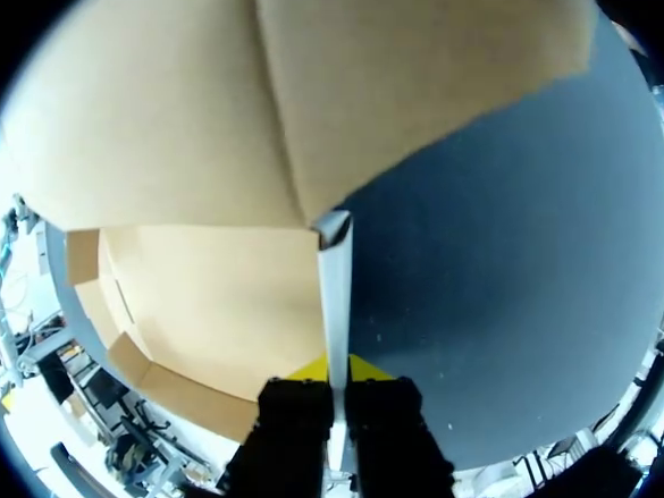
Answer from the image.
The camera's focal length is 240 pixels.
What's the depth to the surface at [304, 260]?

3.8 inches

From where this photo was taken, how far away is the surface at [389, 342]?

4.8 inches

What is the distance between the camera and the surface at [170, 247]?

4.2 inches

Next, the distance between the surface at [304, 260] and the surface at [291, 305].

0.9 inches

